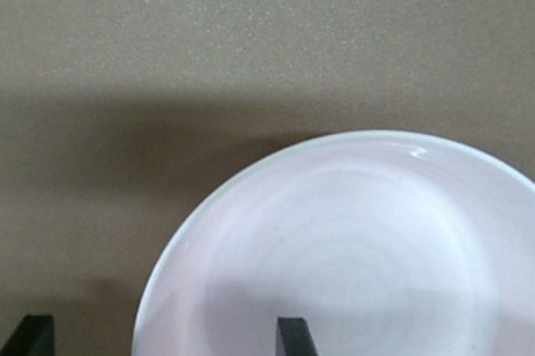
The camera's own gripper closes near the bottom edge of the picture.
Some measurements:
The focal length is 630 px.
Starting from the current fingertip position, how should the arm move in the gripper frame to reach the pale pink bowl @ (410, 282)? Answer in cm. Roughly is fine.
7 to the right, then 1 up, then 3 forward

